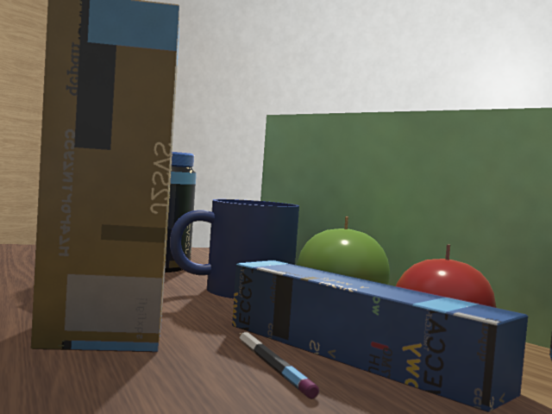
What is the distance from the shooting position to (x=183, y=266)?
536 mm

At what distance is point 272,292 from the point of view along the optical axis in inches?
16.03

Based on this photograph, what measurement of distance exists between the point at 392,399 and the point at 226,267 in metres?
0.243

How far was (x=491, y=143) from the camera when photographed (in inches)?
18.58

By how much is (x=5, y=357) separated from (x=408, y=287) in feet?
0.787

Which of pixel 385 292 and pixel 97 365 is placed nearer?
pixel 97 365

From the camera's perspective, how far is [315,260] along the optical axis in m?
0.470

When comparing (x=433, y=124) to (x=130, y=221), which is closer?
(x=130, y=221)

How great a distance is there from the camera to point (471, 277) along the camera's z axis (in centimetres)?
38.7

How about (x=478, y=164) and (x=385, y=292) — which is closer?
(x=385, y=292)

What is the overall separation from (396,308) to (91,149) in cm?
19.2

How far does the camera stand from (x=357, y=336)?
359 mm

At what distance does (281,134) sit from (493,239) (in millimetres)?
256

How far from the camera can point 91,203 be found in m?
0.351

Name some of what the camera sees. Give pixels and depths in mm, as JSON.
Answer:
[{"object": "mug", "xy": [239, 239], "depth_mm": 523}, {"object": "box", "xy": [104, 174], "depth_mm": 351}, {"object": "pencil", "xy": [280, 366], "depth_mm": 335}]

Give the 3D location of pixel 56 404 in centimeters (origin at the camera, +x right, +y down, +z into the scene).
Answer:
(-9.8, 8.8, 27.6)

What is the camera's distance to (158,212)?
1.172ft

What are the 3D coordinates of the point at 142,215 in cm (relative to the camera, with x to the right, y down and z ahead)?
(-7.7, 0.5, 35.6)
